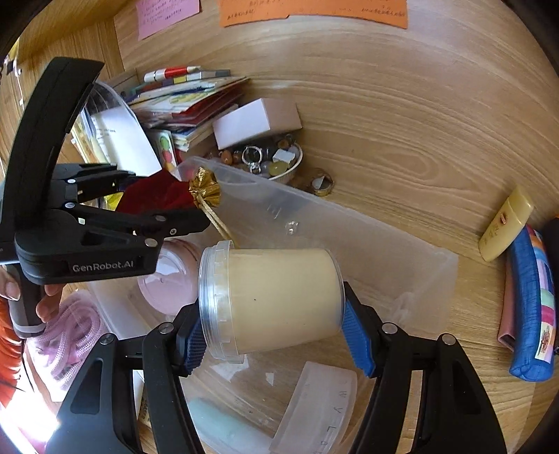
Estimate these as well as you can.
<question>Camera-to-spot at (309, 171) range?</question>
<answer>10.8 inches.</answer>
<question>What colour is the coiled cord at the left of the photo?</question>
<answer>Pink</answer>
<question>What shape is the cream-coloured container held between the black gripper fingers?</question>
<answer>Cylindrical</answer>
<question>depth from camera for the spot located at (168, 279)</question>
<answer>5.7 inches.</answer>
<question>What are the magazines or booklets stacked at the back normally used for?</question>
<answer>Reading</answer>
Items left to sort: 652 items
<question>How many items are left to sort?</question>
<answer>There are 652 items left to sort.</answer>
